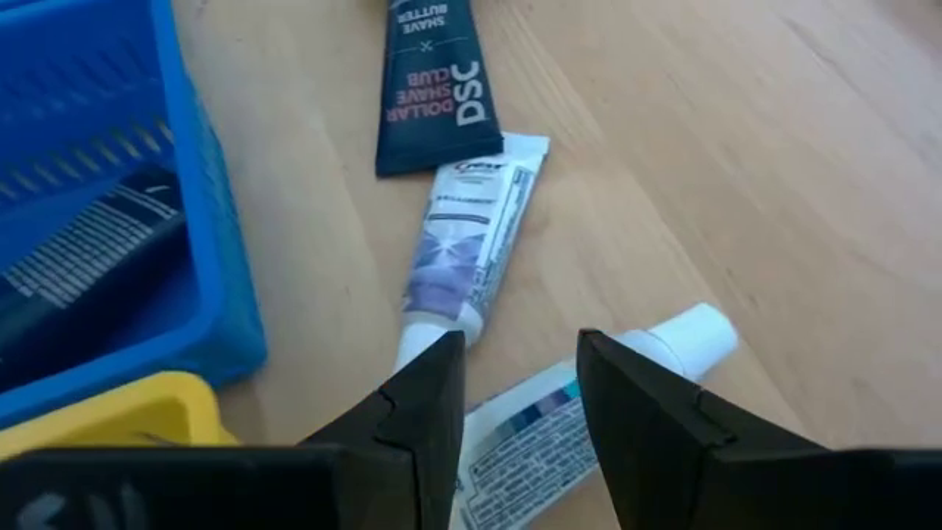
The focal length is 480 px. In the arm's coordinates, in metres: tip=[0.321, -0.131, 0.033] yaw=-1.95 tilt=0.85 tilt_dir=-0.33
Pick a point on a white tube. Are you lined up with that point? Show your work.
White tube: pixel (530, 433)
Going straight down, the gripper lands at: (515, 383)
Gap right in the picture ≈ 0.002 m
Gap up in the picture ≈ -0.016 m
Picture right, in the arm's axes = (cos(yaw), sin(yaw)) = (cos(-1.95), sin(-1.95)) = (-0.370, -0.929)
Picture up, in the arm's axes = (-sin(yaw), cos(yaw)) = (0.929, -0.370)
Move = gap right × picture right + gap up × picture up = 0.002 × (-0.370, -0.929) + (-0.016) × (0.929, -0.370) = (-0.016, 0.004) m
Target = tip + move = (0.321, -0.131) + (-0.016, 0.004) = (0.305, -0.127) m
Length of the move = √((-0.016)² + 0.004²) = 0.016 m
Lined up (within 0.02 m)? 0.016 < 0.02, so yes
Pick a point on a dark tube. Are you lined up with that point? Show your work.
Dark tube: pixel (429, 74)
Going straight down, the gripper lands at: (515, 383)
Gap right in the picture ≈ -0.027 m
Gap up in the picture ≈ 0.106 m
Picture right, in the arm's axes = (cos(yaw), sin(yaw)) = (cos(-1.95), sin(-1.95)) = (-0.370, -0.929)
Picture up, in the arm's axes = (-sin(yaw), cos(yaw)) = (0.929, -0.370)
Move = gap right × picture right + gap up × picture up = -0.027 × (-0.370, -0.929) + 0.106 × (0.929, -0.370) = (0.108, -0.014) m
Target = tip + move = (0.321, -0.131) + (0.108, -0.014) = (0.429, -0.145) m
Length of the move = √(0.108² + (-0.014)²) = 0.109 m
Lined up (within 0.02 m)? 0.109 ≥ 0.02, so no
